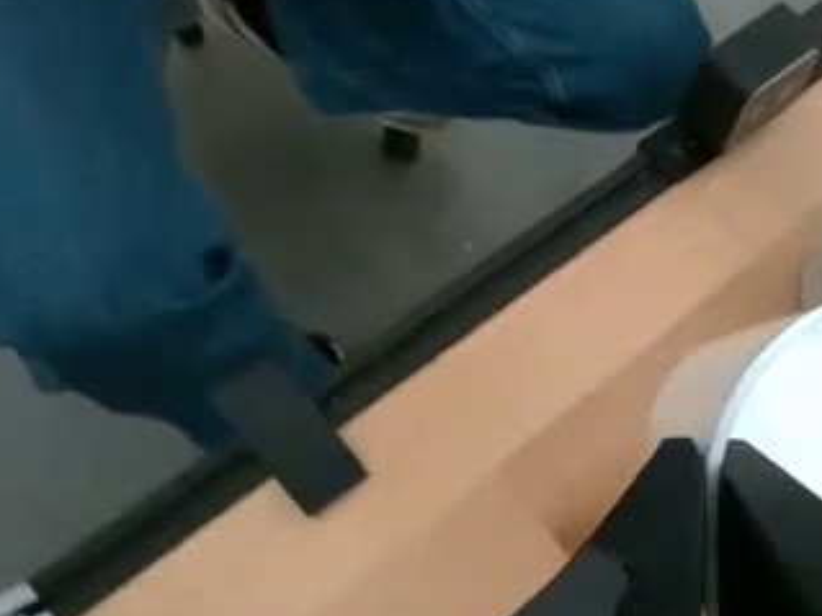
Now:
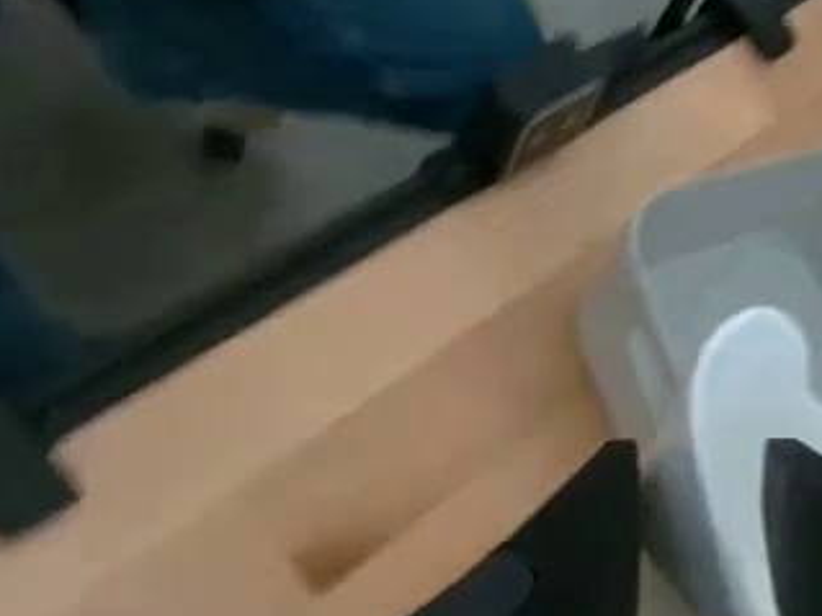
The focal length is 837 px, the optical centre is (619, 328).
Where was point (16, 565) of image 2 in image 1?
[321, 539]
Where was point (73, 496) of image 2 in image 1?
[364, 473]
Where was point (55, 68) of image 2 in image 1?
[254, 93]
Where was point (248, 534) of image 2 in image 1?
[513, 507]
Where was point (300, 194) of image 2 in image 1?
[472, 196]
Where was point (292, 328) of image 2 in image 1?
[536, 311]
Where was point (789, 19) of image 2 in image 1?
out of view
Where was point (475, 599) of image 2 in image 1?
on the gripper
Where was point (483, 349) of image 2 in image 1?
[714, 323]
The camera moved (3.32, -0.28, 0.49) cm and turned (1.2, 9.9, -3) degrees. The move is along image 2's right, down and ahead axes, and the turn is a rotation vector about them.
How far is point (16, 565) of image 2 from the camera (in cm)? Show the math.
In image 1: (321, 539)
Lens distortion: small
Corrected for the turn = (321, 539) rotated by (-1.2, -9.9, 3) degrees = (131, 555)
Shift in x = 131 - 16 = 115 px
Pixels from centre = 131 - 619 = -488 px
Depth = (focal length · move right - pixels from centre · move ahead) / shift = (837 · 3.32 - (-488) · 0.49) / 115 = (2778.84 - (-239.12)) / 115 = 3017.96 / 115 = 26.2 cm
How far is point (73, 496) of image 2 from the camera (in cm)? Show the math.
In image 1: (364, 473)
Lens distortion: small
Corrected for the turn = (364, 473) rotated by (-1.2, -9.9, 3) degrees = (185, 484)
Shift in x = 185 - 73 = 112 px
Pixels from centre = 185 - 619 = -434 px
Depth = (focal length · move right - pixels from centre · move ahead) / shift = (837 · 3.32 - (-434) · 0.49) / 112 = (2778.84 - (-212.66)) / 112 = 2991.5 / 112 = 26.7 cm
